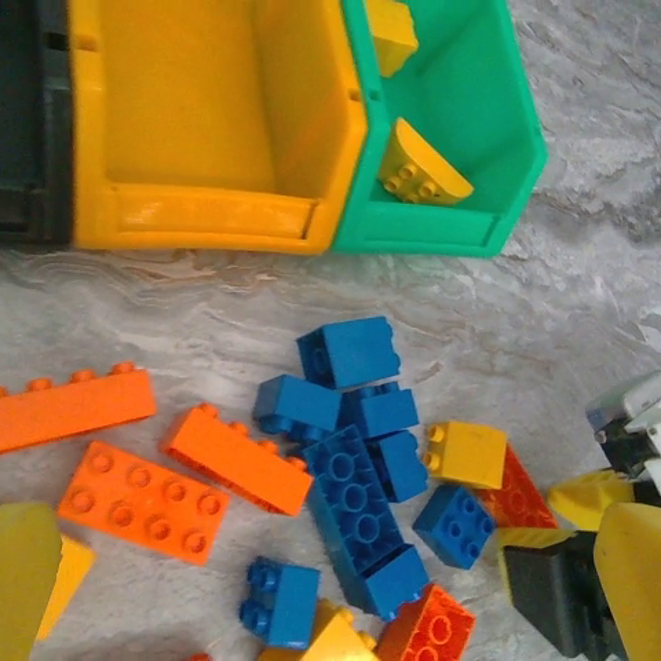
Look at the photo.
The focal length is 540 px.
With the least rotation, the arm should get the orange brick at 124,496 off the edge of the image. Should the camera yaw right or left?
right

To place a caption next to the orange brick at 124,496 inside the gap between the orange brick at 124,496 and the gripper, should it sit to the left or right of the orange brick at 124,496?
right

To get the yellow-orange lego at 216,448 out of the picture by the longest sideways route, do I slide it left or right?
right

If someone named the wrong side of the yellow lego at 467,453 for the yellow-orange lego at 216,448 from the camera's view, which side would the error say: left or right?
right

If the camera pans steadily, which direction, right or left, keeps the yellow lego at 467,453 in view the longest?
right

